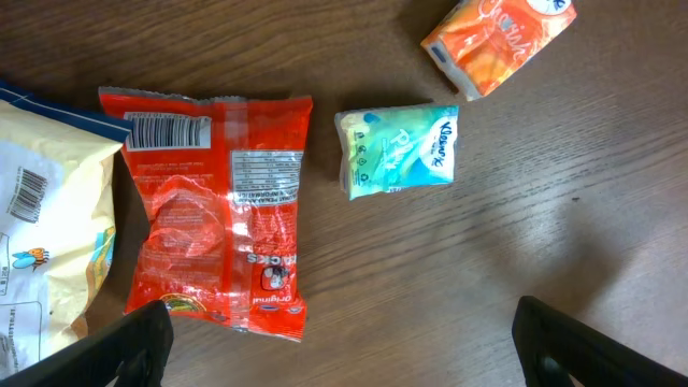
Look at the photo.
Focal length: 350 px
TCP vertical move in camera frame for the orange-red snack packet near (213, 149) ... up
jaw tips to the orange-red snack packet near (213, 149) forward along the approach axis ... 10.5 centimetres
required lateral move for the orange-red snack packet near (213, 149) ... left
